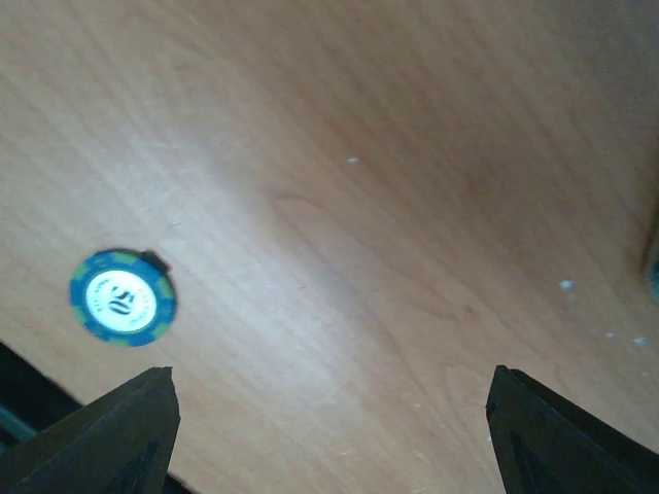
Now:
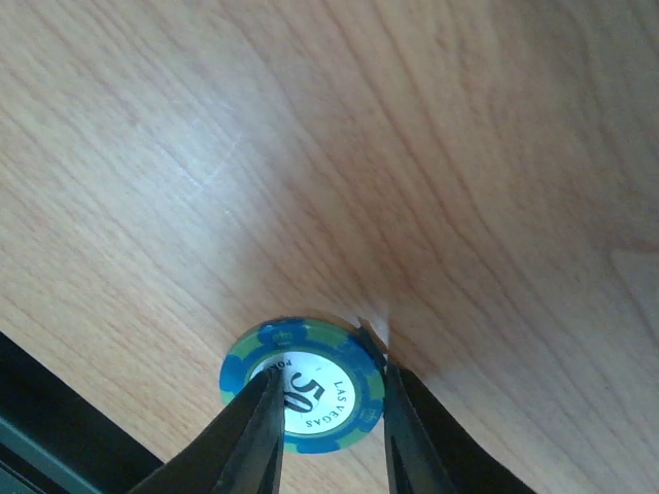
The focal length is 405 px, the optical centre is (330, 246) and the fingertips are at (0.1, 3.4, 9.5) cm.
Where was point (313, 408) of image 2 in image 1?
[131, 311]
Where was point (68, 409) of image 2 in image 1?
out of view
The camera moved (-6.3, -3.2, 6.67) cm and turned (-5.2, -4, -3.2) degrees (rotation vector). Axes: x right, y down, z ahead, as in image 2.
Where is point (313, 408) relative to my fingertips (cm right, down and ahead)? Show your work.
Same point in image 1: (131, 311)
Lens distortion: small
With the camera's turn undone = (131, 311) rotated by (5.2, 4, 3.2) degrees = (164, 262)
Shift in x = 164 - 313 = -149 px
Pixels from centre = 164 - 330 = -166 px
Depth = (focal length × move right - pixels from centre × move ahead) / shift = (405 × (-6.3) - (-166) × 6.67) / (-149) = (-2551.5 - (-1107.22)) / (-149) = -1444.28 / (-149) = 9.7 cm
Right of the camera = (x - centre x) × depth / focal length = (313 - 330) × 9.7 / 405 = -0.4 cm
Down from the camera = (y - centre y) × depth / focal length = (408 - 246) × 9.7 / 405 = 3.9 cm
From the fingertips = (right, down, depth) - fingertips = (-0.4, 3.9, 9.7) - (0.1, 3.4, 9.5) = (-0.5, 0.5, 0.2) cm
Would the fingertips close on that exact spot? yes
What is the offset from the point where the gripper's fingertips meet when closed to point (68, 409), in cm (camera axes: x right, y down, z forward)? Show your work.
Same point in image 1: out of view, so can't triangulate
Estimated depth ≈ 11.7 cm
Right of the camera ≈ -7.7 cm
Down from the camera ≈ 4.8 cm
From the fingertips = (right, down, depth) - fingertips = (-7.7, 4.8, 11.7) - (0.1, 3.4, 9.5) = (-7.8, 1.4, 2.2) cm
Would the fingertips close on that exact spot? no
